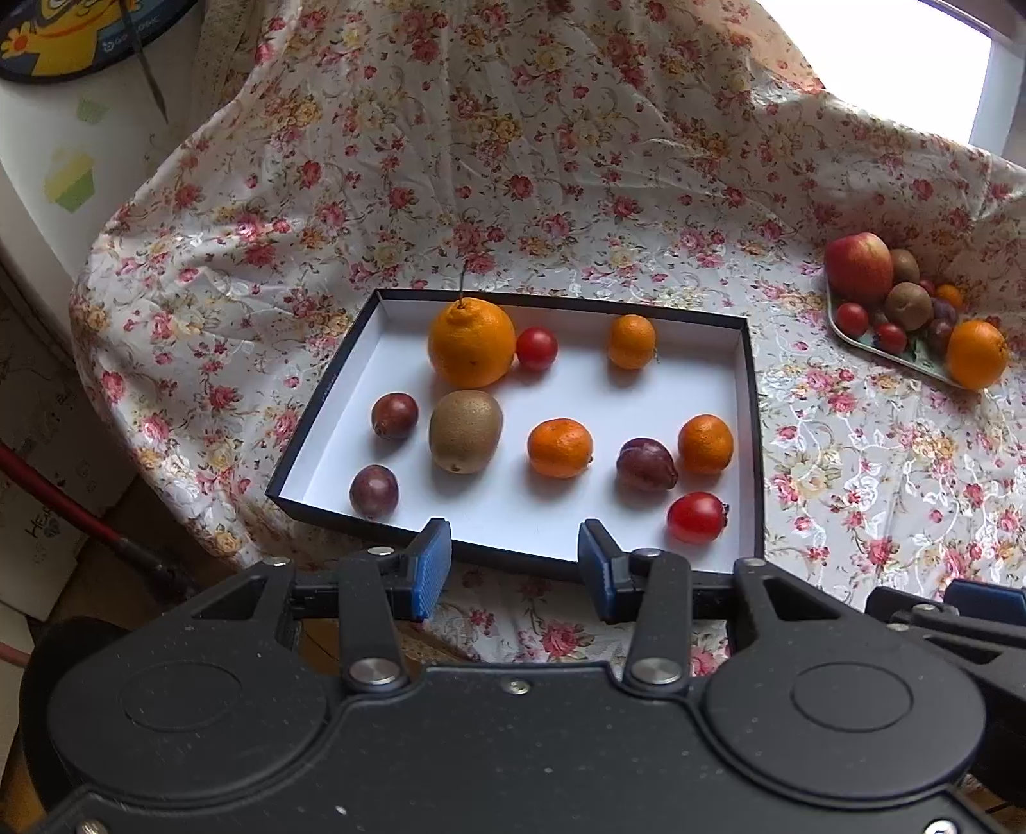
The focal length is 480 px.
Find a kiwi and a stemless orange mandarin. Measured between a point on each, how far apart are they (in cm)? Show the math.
Kiwi: pixel (465, 430), depth: about 31.2 cm
Stemless orange mandarin: pixel (561, 447), depth: about 30.8 cm
Gap in the image plane: about 6.3 cm
Depth gap = 31.2 - 30.8 = 0.4 cm
Distance = sqrt(gap in the image plane^2 + depth gap^2) = sqrt(6.3^2 + 0.4^2) = 6.3 cm
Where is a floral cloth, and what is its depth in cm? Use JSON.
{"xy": [657, 151], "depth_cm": 42.9}
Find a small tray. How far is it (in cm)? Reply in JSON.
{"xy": [514, 519], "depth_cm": 31.5}
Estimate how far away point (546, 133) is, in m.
0.41
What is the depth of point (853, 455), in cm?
30.8
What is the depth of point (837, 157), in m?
0.38
